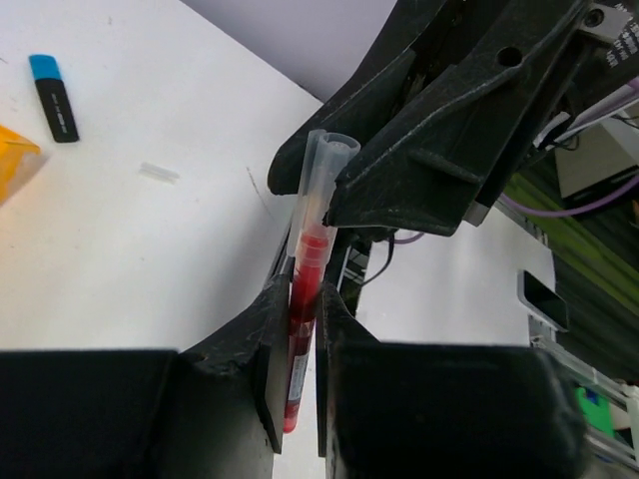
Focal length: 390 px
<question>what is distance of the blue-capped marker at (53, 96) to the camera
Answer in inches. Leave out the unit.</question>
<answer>16.6</answer>
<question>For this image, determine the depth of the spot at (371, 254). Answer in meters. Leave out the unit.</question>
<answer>0.601</answer>
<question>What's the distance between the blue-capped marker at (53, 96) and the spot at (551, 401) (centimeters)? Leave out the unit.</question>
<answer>52.6</answer>
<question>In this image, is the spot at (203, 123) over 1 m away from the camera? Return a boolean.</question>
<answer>False</answer>
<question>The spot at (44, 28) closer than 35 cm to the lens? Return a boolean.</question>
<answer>False</answer>
